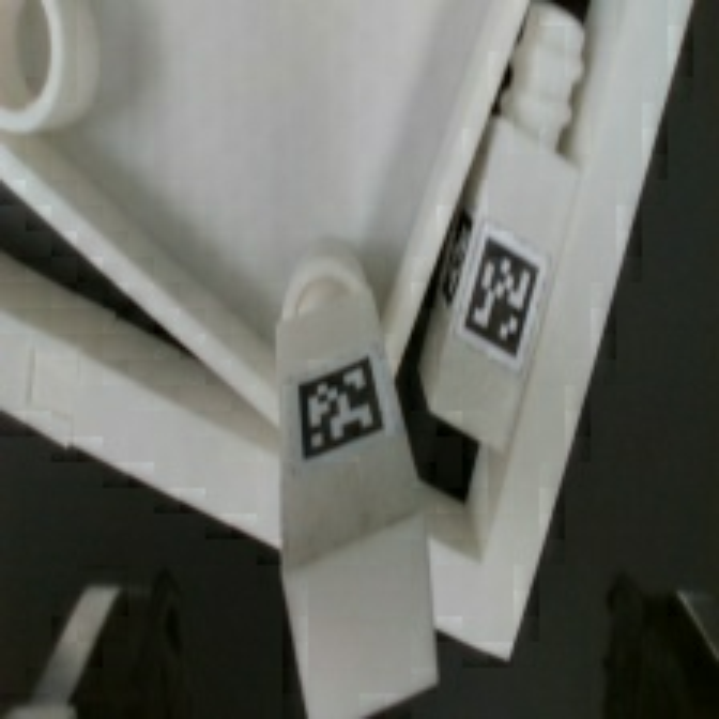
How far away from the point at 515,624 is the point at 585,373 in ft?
0.20

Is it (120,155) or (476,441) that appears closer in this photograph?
(120,155)

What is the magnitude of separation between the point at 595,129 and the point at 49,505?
227mm

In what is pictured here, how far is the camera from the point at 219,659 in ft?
0.75

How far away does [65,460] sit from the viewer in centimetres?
21.0

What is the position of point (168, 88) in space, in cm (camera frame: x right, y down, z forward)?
(-7.2, -5.5, 18.7)

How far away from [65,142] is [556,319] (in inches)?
7.18

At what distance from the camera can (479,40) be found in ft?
0.59

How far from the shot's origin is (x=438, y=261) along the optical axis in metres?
0.21

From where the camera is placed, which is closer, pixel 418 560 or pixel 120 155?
pixel 418 560

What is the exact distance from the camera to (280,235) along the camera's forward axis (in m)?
0.20

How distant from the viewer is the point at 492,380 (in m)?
0.18

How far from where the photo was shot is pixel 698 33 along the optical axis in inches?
7.51

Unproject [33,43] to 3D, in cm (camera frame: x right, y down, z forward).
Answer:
(-12.0, -6.3, 18.3)

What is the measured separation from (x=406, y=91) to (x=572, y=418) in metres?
0.09

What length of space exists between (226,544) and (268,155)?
3.75 inches

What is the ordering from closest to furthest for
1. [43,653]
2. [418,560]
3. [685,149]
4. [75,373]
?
[418,560], [75,373], [685,149], [43,653]

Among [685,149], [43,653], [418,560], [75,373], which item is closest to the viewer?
[418,560]

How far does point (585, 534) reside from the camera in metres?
0.22

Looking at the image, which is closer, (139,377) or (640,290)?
(139,377)

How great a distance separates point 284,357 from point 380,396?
1.28 inches

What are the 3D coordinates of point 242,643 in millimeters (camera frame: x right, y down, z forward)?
(-55, 73, 227)

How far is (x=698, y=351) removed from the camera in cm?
21.1
